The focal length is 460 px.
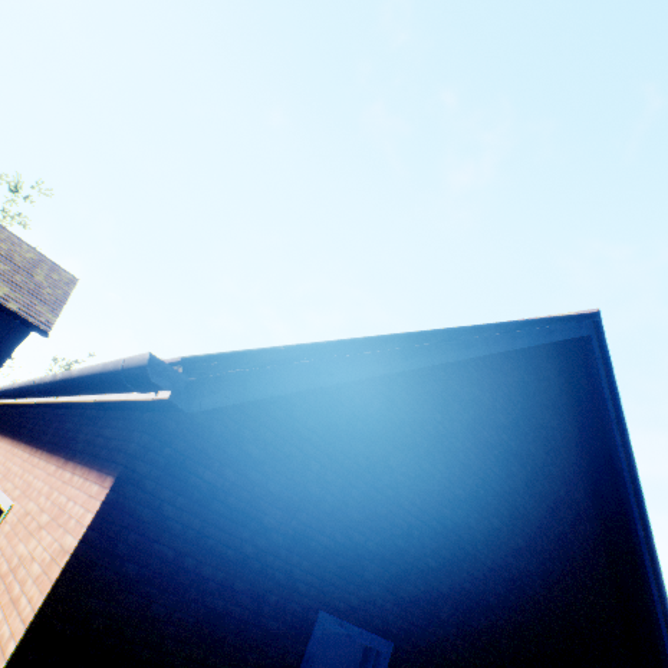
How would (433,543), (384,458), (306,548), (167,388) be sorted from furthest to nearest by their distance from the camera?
1. (433,543)
2. (384,458)
3. (306,548)
4. (167,388)

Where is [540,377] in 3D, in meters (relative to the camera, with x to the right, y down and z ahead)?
(3.08, 0.66, 7.13)

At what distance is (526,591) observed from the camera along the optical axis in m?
6.09

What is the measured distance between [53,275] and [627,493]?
24597mm

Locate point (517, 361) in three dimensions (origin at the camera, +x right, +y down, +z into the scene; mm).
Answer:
(2580, 395, 6699)

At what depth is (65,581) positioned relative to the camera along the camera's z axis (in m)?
2.59

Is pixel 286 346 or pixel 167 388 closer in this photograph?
pixel 167 388

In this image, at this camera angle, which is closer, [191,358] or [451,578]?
[191,358]

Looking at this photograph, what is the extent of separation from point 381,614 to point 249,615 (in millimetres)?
1489

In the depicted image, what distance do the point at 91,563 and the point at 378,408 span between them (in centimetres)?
276

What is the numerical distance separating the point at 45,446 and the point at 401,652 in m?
4.04

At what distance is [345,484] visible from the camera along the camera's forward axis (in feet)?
13.7

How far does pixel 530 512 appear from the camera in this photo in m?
6.42

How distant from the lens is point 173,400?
2.63 m

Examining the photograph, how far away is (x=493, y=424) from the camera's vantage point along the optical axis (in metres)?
6.04

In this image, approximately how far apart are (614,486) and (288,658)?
651 centimetres

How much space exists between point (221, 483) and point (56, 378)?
1.83 metres

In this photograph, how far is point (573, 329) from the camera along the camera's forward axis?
6848 mm

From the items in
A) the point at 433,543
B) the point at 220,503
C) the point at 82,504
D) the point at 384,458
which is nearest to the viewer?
the point at 82,504

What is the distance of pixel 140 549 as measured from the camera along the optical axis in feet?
9.50

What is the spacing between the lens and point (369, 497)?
4367 millimetres

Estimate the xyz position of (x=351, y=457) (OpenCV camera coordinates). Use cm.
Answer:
(15, 114, 426)

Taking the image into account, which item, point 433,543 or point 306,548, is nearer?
point 306,548
